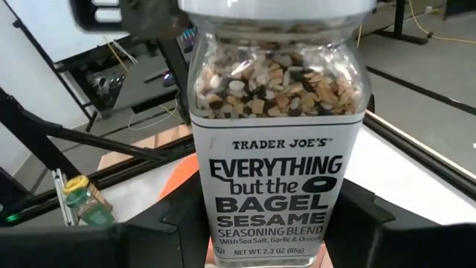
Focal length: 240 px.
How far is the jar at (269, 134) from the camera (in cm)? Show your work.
Real size ≈ 4.2 cm
Endpoints: (193, 134), (357, 134)
Apparent size = 357 - 193 = 164 px
Distance from the camera = focal length * real size / apparent size = 240 * 4.2 / 164 = 6.1 cm
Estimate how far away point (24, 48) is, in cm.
270.1
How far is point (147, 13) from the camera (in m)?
0.114
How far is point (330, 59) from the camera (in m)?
0.055
